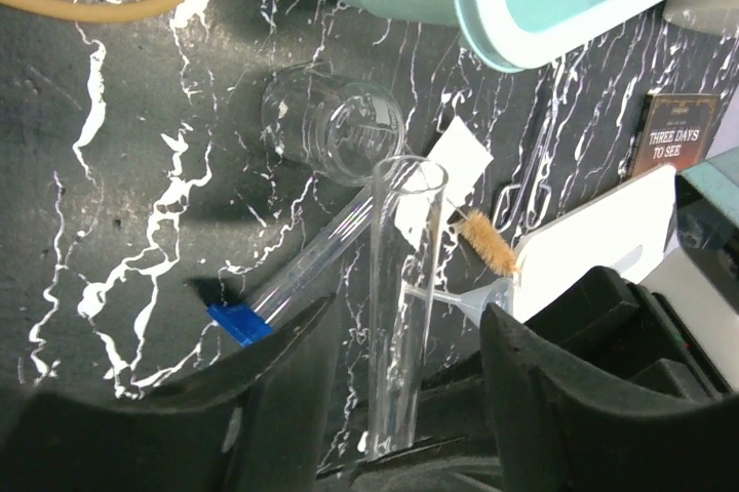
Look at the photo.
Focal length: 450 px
State whether the teal bin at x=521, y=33 appears left or right of the gripper. -> Right.
Along the approach vector, what's the offset from the TCP to the teal bin? Answer in m. No need to be exact. -> 0.07 m.
